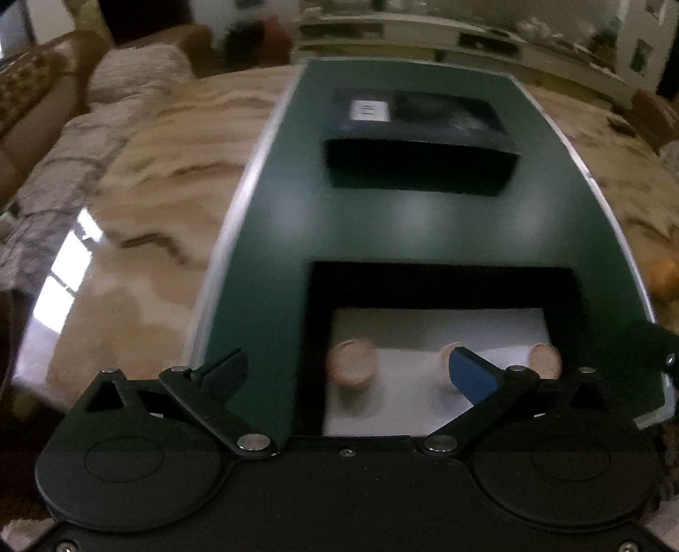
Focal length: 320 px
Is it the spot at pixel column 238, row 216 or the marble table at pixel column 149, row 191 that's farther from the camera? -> The marble table at pixel column 149, row 191
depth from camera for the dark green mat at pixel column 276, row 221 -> Around 36.3 cm
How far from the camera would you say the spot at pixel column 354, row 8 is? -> Around 139.3 cm
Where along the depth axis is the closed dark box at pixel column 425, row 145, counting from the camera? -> Around 37.1 cm
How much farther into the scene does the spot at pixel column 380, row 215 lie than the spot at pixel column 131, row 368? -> Around 9.1 cm
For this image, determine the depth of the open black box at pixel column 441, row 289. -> Around 27.6 cm
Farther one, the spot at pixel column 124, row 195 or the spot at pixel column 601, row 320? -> The spot at pixel column 124, row 195
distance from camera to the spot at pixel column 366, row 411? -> Around 24.4 cm
